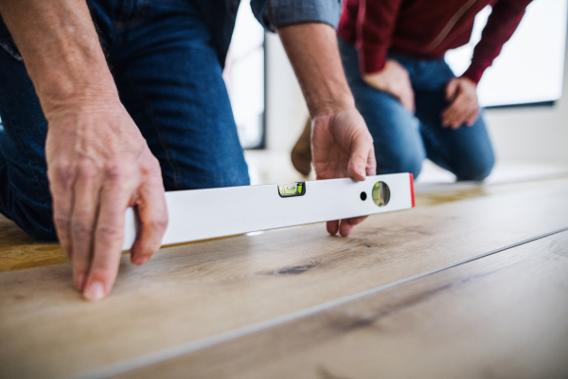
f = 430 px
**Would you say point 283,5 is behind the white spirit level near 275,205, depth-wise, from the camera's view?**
Yes.

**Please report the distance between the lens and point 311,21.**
Approximately 735 mm.

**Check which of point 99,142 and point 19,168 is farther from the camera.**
Point 19,168.

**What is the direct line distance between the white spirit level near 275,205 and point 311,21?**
Approximately 368 mm.

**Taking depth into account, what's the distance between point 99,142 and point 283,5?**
Approximately 440 mm.

